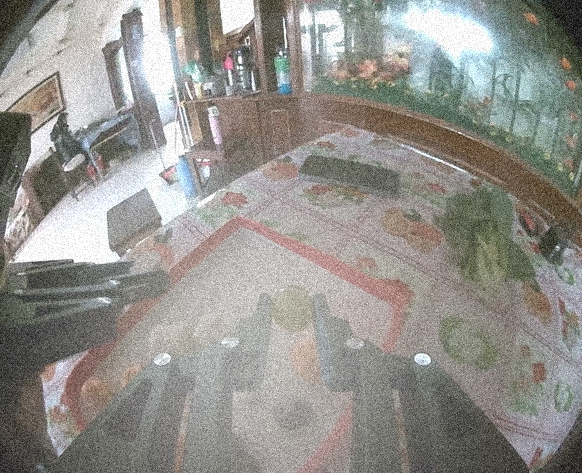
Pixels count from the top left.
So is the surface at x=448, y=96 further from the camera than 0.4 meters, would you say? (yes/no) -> Yes
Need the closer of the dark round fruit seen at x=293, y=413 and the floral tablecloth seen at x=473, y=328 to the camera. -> The dark round fruit
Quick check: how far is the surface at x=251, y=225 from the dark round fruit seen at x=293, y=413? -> About 0.186 meters
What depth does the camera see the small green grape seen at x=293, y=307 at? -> About 0.108 meters
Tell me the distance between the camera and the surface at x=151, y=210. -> About 0.789 meters
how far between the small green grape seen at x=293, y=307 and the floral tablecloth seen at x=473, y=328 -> About 0.198 meters
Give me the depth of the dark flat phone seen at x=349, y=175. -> About 0.333 meters
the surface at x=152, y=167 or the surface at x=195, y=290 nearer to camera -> The surface at x=195, y=290
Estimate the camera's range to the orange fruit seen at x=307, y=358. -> About 0.139 meters
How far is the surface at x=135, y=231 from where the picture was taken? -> About 0.711 meters
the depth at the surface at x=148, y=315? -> About 0.183 meters
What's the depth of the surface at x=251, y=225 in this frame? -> About 0.240 meters
